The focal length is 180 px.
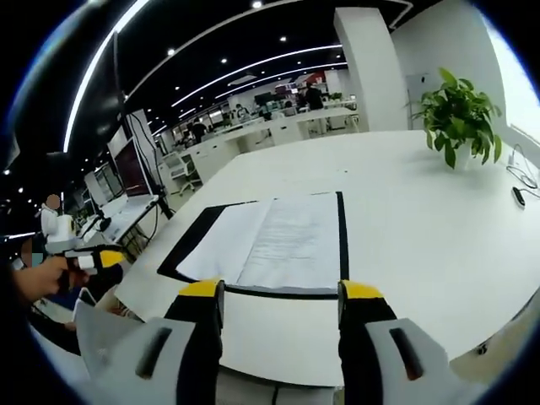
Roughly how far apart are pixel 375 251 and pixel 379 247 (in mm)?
11

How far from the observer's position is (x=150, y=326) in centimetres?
4.9

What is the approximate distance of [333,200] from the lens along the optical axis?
0.449m

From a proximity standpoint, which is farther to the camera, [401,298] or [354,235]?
[354,235]

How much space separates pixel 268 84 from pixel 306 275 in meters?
6.776

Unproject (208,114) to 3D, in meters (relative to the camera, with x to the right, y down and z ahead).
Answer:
(-2.369, -3.224, 5.247)

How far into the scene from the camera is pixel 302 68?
489.4 centimetres

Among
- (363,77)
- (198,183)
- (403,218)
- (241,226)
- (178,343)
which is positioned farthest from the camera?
(198,183)

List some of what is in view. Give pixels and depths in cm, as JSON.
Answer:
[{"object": "pages", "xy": [278, 240], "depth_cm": 37.6}]

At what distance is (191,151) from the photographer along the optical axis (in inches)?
110.50

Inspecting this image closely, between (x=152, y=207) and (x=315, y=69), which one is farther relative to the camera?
(x=315, y=69)

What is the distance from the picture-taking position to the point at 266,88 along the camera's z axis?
17.648 ft

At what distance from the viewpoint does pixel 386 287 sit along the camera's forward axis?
224mm

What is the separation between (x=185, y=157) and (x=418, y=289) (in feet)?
11.919

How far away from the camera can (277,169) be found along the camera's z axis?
0.782 meters

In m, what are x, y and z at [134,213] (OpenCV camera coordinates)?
(-0.526, 0.024, 0.502)

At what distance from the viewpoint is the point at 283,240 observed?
37.4 cm

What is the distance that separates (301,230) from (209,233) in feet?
0.901
